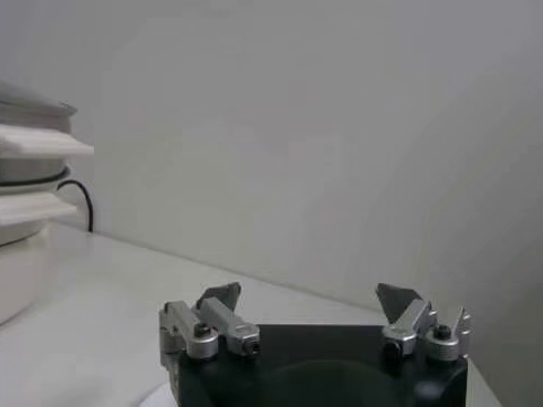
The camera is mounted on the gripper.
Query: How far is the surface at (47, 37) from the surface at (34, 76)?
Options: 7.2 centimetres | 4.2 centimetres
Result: 7.2 centimetres
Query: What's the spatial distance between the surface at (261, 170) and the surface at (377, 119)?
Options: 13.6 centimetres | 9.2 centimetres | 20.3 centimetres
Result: 20.3 centimetres
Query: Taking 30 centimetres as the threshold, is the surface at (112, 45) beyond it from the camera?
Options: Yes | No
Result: Yes
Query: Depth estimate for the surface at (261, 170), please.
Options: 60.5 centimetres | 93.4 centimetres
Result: 60.5 centimetres
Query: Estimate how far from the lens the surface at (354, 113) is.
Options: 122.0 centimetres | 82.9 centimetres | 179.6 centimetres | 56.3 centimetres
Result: 56.3 centimetres
